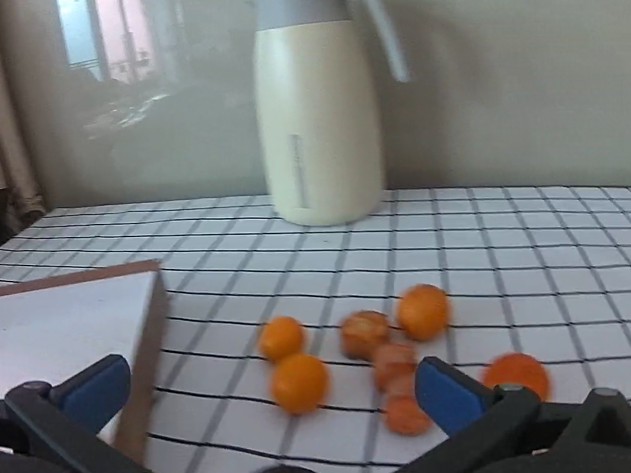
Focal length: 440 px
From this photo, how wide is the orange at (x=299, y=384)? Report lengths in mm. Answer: about 33 millimetres
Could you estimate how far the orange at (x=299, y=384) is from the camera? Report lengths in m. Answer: about 0.241 metres
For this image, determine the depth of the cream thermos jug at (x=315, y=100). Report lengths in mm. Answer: about 414 millimetres
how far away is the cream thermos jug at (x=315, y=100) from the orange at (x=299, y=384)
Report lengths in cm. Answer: about 28.4 centimetres
